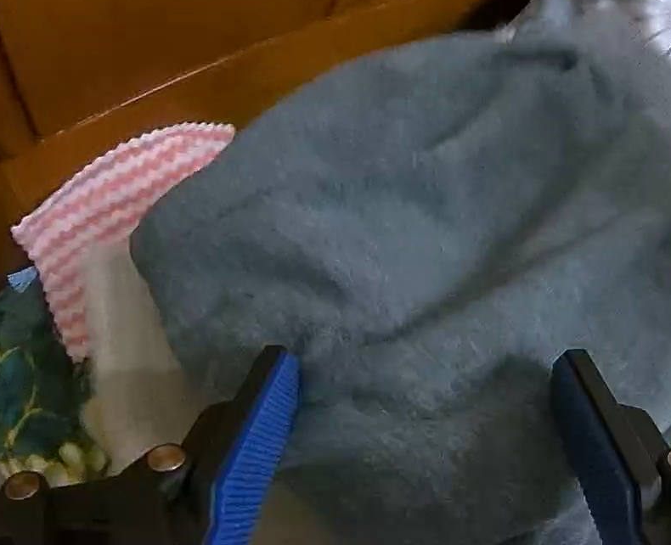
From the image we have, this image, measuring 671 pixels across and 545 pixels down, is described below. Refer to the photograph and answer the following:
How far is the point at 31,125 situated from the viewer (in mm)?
358

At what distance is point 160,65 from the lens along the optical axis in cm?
39.5

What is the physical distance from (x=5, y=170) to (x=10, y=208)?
0.044m

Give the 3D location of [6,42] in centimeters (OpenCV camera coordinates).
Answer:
(-23.3, -14.6, 28.1)

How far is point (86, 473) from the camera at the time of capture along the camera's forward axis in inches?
13.16

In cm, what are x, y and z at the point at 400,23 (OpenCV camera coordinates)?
(6.8, -28.0, 53.9)

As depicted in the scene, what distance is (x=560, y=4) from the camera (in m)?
0.511

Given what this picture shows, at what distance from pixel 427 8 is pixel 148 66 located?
0.335m

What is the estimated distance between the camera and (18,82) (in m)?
0.315

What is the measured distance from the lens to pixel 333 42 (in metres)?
0.503

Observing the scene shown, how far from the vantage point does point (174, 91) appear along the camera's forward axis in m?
0.433

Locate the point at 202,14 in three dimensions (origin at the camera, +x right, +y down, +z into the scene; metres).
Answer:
(-0.114, -0.204, 0.377)

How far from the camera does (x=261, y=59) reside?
18.34 inches

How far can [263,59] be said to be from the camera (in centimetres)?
46.7

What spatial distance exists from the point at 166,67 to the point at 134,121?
0.061 meters
